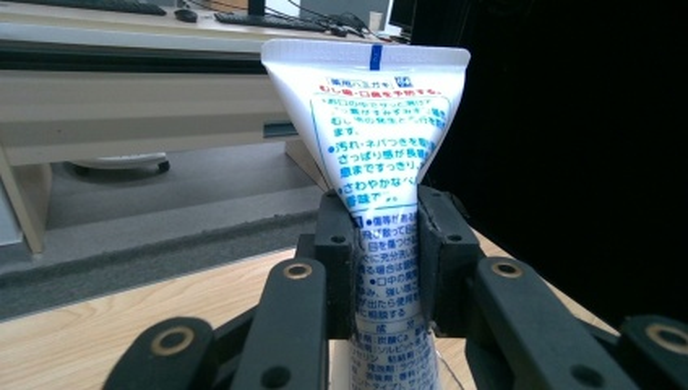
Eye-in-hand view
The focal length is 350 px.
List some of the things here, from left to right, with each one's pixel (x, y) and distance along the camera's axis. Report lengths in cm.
1. white desk: [46, 116]; 99.5 cm
2. black computer mouse: [182, 15]; 102.5 cm
3. black keyboard: [227, 18]; 113.1 cm

